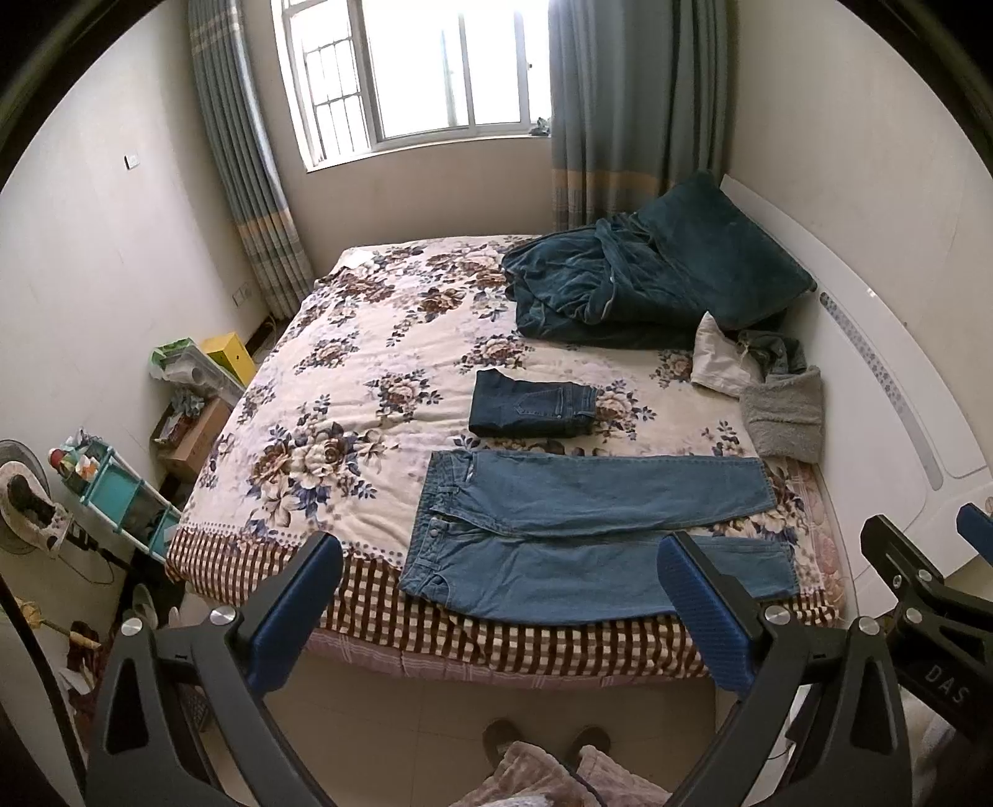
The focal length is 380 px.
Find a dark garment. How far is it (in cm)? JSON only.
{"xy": [508, 407], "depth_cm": 98.0}
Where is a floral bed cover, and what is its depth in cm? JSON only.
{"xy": [363, 388], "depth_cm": 112.5}
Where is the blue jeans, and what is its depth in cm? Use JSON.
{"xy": [519, 536], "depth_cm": 78.5}
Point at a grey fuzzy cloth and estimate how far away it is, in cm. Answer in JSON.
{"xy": [781, 410], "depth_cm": 87.3}
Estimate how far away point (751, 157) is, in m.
1.13
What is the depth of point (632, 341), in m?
1.16
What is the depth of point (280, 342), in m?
1.36
